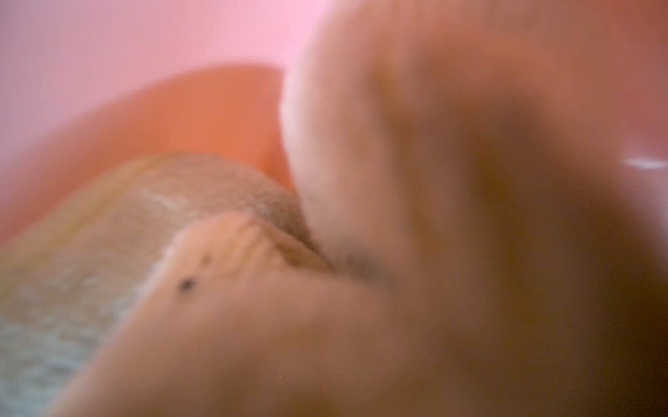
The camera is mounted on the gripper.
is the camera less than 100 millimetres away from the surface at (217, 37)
yes

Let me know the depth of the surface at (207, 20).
I'd estimate 70 millimetres.

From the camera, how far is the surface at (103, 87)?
The depth is 63 millimetres.

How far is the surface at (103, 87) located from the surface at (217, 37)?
approx 33 millimetres

